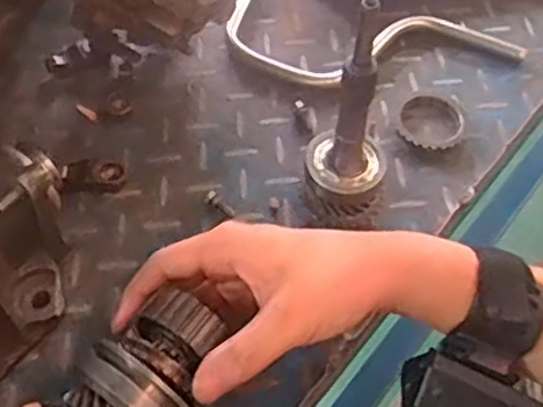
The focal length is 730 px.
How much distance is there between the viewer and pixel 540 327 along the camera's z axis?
0.385 meters

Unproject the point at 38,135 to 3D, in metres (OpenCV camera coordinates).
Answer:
(-0.170, -0.050, 0.523)

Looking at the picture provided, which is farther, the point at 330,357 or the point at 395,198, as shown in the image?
the point at 395,198

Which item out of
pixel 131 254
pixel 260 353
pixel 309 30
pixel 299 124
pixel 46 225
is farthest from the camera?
pixel 309 30

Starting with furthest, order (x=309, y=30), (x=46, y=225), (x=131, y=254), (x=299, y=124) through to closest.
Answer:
(x=309, y=30)
(x=299, y=124)
(x=131, y=254)
(x=46, y=225)

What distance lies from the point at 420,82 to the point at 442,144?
0.211 ft

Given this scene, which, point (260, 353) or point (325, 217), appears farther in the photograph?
point (325, 217)

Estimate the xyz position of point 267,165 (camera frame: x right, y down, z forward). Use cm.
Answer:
(-0.3, -2.8, 51.8)

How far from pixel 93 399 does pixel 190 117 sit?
9.79 inches

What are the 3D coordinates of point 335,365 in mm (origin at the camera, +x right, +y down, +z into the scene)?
(37, 93, 443)

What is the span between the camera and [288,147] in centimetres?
52.9

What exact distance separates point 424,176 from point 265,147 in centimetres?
11.4

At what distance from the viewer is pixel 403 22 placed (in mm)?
597

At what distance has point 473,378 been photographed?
1.283 ft

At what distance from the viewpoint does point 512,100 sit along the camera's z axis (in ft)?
1.861

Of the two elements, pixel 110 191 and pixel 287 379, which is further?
pixel 110 191

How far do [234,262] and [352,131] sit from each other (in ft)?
0.361

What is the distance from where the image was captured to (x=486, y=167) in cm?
52.9

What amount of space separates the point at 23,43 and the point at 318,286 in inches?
13.82

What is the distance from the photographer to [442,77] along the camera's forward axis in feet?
1.891

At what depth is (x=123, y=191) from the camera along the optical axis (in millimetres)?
503

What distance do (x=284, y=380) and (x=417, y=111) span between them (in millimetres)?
231

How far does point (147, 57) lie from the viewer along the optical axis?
22.52 inches
